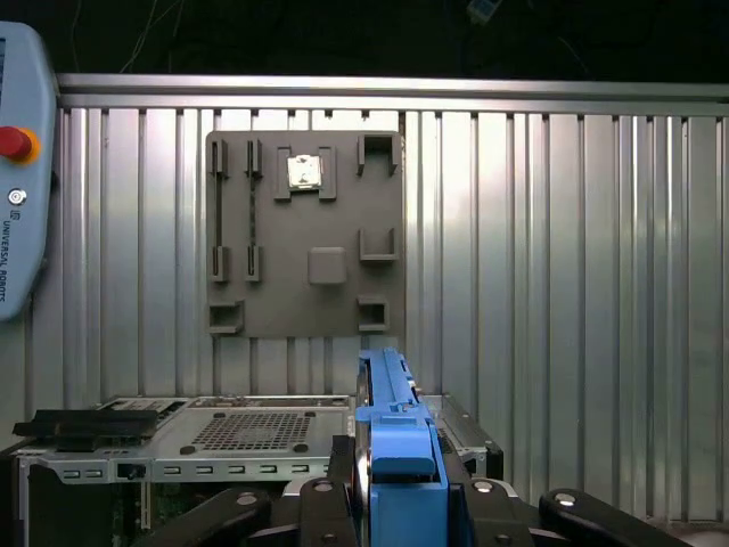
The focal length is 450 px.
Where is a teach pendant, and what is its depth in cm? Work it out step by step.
Pixel: (24, 171)
Edges: (28, 26), (28, 302)
Span in the image = 302 - 26 = 276 px
Real span ≈ 27.5 cm
Depth = focal length · real span / span in the image = 450 · 27.5 / 276 = 44.8 cm
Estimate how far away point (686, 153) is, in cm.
50.6
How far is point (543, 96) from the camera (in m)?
0.497
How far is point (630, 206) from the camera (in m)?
0.502
